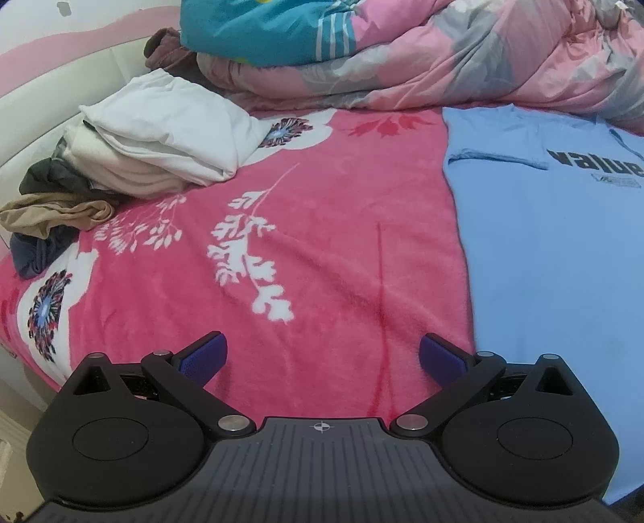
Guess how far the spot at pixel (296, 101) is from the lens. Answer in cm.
Approximately 55.6 centimeters
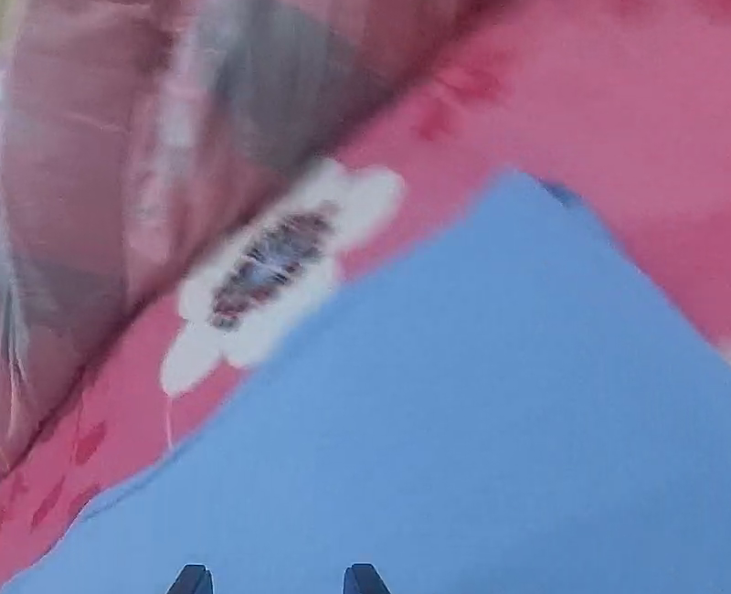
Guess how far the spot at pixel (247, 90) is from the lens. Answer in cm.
Approximately 55.0 centimeters
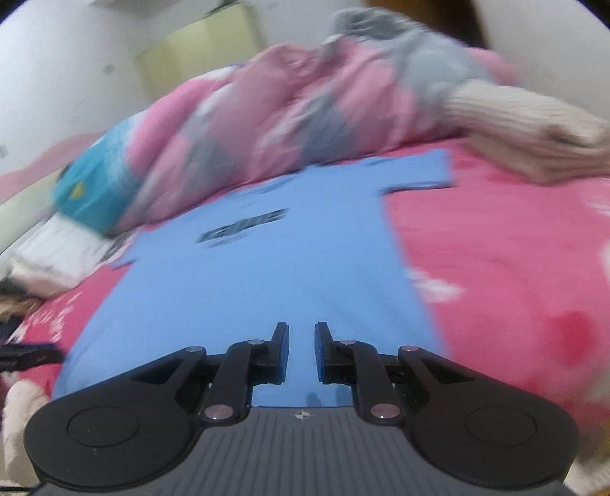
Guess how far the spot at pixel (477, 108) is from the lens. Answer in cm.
Approximately 39.6 centimeters
